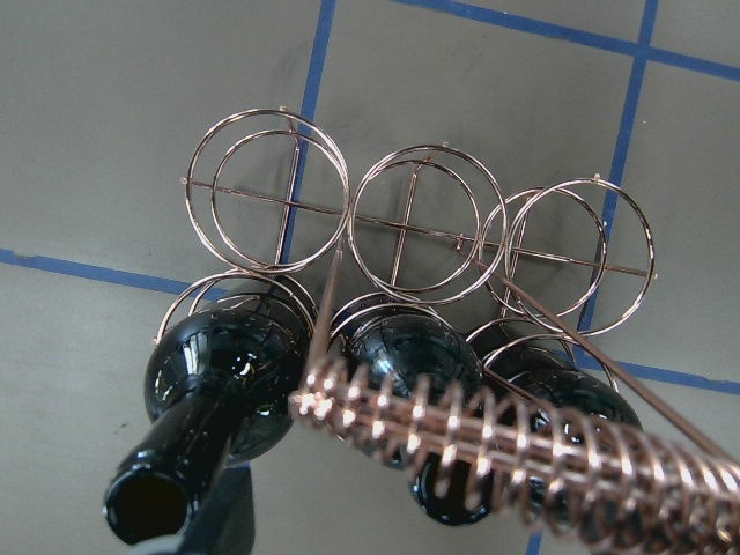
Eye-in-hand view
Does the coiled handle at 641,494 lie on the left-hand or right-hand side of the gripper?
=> From what I can see, right.
